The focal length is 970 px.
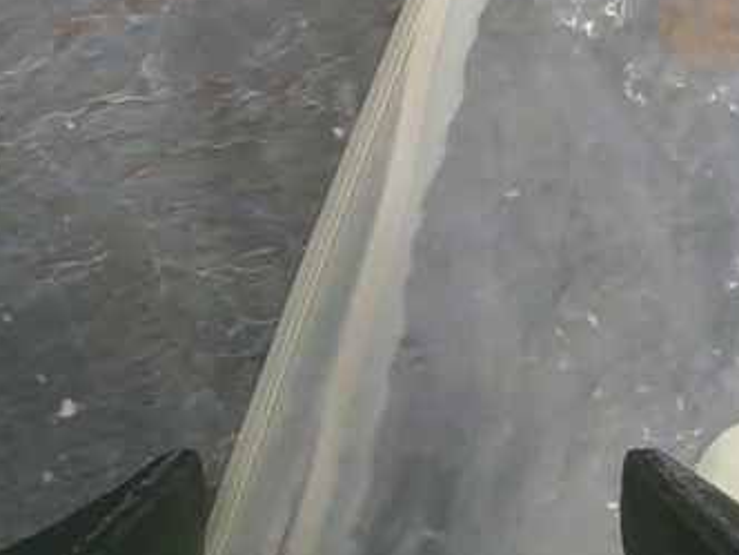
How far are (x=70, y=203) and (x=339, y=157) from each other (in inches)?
1.75

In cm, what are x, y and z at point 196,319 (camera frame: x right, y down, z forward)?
(-2.8, 0.7, 15.7)

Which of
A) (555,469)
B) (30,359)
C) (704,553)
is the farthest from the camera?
(555,469)

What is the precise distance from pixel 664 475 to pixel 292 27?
96 millimetres

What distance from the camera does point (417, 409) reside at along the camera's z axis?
16.5cm

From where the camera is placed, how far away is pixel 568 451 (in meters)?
0.171

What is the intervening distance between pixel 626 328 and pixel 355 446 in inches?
2.22

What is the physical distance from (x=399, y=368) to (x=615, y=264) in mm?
47

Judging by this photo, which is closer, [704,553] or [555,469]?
[704,553]

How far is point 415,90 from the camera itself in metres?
0.172

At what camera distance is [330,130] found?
0.167 metres

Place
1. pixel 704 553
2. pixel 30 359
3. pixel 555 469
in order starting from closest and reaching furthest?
pixel 704 553 < pixel 30 359 < pixel 555 469

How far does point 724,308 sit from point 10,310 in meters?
0.129

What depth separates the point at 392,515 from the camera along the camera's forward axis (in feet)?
0.529

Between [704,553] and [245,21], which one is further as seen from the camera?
[245,21]

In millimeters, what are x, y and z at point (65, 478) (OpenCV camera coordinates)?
(-47, 31, 149)

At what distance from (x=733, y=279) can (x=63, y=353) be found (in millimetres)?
124

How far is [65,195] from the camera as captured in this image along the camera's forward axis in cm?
15.4

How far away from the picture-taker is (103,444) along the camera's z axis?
0.151 metres

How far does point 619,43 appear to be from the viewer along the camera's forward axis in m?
0.185

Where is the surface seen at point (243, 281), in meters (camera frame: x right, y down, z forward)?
(-0.020, 0.001, 0.160)

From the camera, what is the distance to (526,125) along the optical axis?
17.7cm
